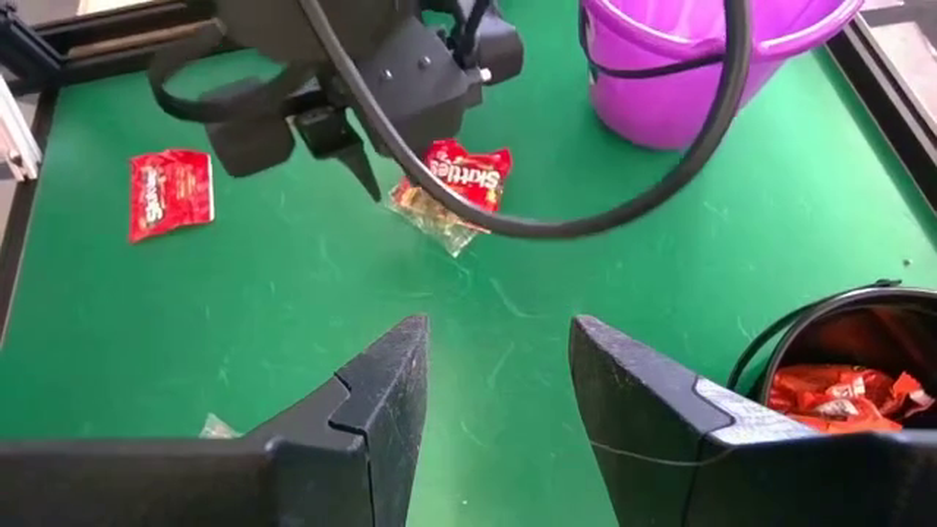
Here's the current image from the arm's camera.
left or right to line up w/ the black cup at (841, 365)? right
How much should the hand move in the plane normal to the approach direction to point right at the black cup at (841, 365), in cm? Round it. right by 20, down by 9
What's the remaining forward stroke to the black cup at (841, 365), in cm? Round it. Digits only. 13
